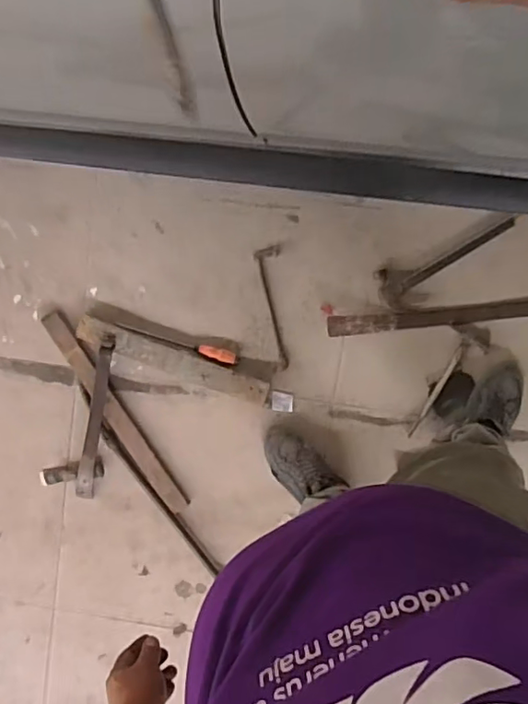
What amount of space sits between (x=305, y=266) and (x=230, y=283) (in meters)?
0.171

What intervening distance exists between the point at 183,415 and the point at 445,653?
1089 mm

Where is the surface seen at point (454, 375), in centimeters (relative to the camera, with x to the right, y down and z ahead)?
(42.0, 6.1, 131.4)

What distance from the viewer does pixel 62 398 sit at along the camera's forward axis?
1.311 meters

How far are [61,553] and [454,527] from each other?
1138mm

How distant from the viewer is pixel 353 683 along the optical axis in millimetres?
278

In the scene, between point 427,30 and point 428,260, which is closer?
point 427,30

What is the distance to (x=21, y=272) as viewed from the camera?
1322 mm

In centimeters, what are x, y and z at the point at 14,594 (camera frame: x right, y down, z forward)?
(-61.5, 59.7, 129.5)

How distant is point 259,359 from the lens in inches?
51.77

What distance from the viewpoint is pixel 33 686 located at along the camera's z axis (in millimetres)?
1273

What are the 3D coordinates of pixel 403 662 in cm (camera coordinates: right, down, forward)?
(7.0, 15.5, 27.1)

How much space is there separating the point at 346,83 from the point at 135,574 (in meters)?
1.160

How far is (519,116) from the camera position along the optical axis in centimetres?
121.1

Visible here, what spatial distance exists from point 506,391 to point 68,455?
991 mm

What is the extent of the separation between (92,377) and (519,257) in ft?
3.176

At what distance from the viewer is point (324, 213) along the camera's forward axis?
1.327 meters

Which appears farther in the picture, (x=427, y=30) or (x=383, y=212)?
(x=383, y=212)

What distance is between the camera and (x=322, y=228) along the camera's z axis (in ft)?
4.365

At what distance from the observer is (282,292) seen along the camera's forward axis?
4.343 feet
